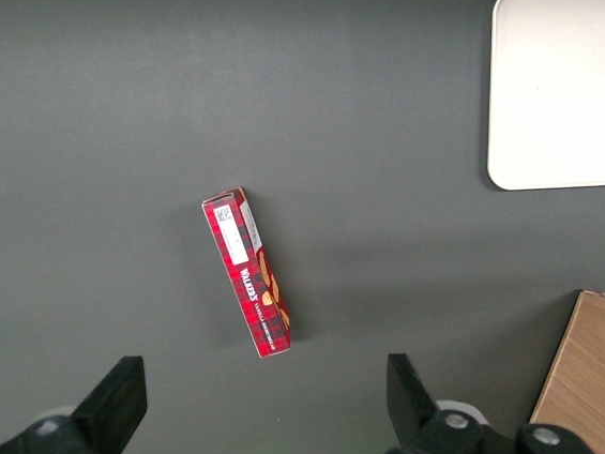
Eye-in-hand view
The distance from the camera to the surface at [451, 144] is 22.8 inches.
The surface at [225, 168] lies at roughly 23.0 inches from the camera.
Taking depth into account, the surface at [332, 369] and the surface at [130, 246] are 14.1 inches apart.
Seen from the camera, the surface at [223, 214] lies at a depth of 19.5 inches.
